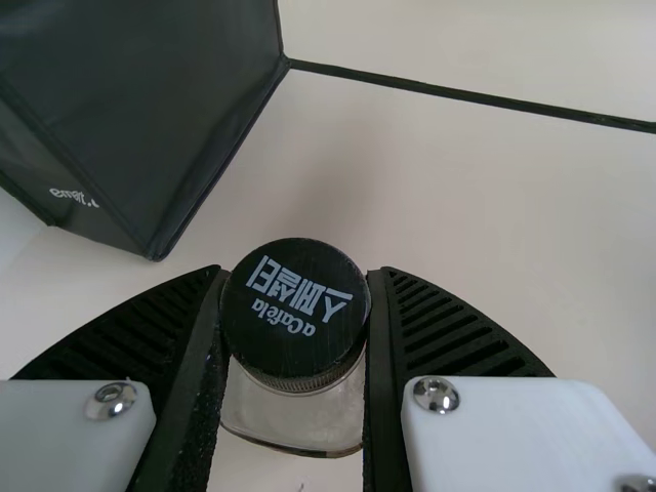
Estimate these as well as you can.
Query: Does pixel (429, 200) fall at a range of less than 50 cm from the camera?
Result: yes
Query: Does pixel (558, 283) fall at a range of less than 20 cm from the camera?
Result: no
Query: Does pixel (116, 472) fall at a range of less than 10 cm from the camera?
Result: yes
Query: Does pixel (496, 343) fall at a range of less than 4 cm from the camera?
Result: no
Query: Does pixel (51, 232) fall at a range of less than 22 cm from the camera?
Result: no
